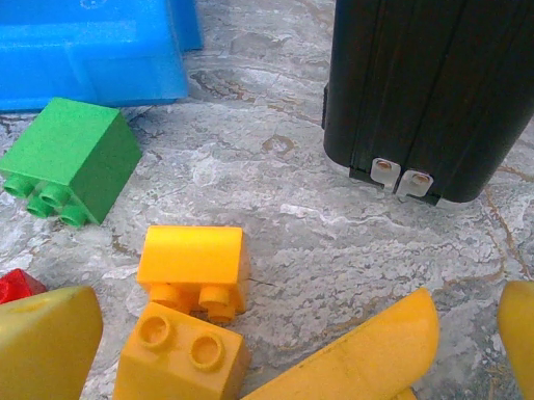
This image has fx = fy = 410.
In this image, the green brick sits on the gripper's left.
The black upright case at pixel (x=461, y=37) lies roughly 3.0 in from the fingertips.
The TCP, moving up or down in the tool frame to center on the green brick, needs to go 0.2 in up.
